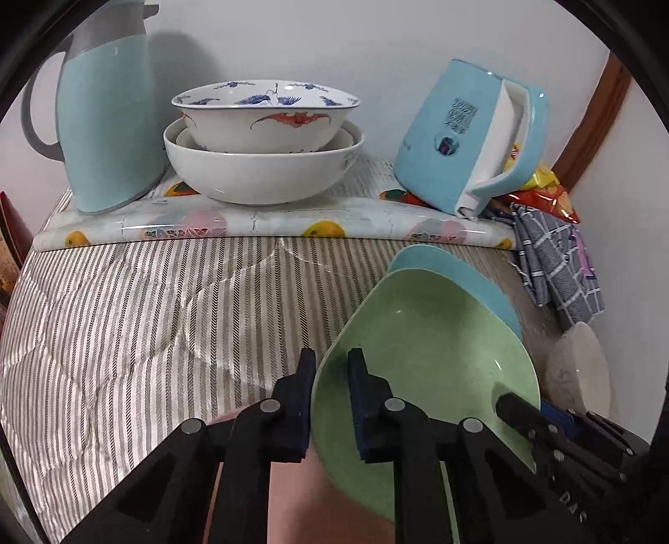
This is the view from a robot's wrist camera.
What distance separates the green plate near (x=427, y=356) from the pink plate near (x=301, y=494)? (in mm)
118mm.
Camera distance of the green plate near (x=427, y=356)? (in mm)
155mm.
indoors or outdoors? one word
Indoors
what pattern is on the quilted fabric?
thin stripes
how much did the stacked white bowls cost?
Can't tell their price from a photo.
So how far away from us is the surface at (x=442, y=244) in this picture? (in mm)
269mm.
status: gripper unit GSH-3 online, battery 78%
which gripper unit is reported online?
GSH-3
